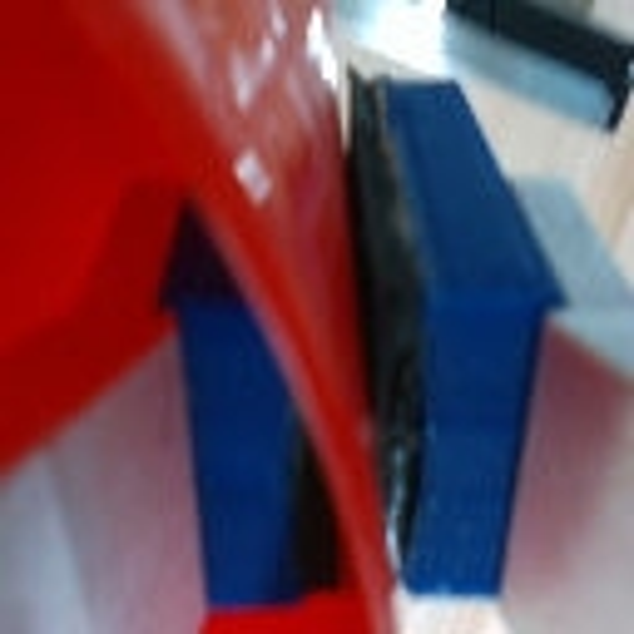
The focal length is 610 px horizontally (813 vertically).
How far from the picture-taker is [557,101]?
1.103 feet

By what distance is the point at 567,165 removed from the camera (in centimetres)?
35.8

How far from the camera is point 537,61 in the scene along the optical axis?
32.9 cm

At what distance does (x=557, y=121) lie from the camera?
34.7 cm

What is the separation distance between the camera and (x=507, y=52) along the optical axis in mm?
333

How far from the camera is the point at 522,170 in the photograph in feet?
1.172

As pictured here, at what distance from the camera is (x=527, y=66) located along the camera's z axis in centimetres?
33.2

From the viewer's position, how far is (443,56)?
0.329m
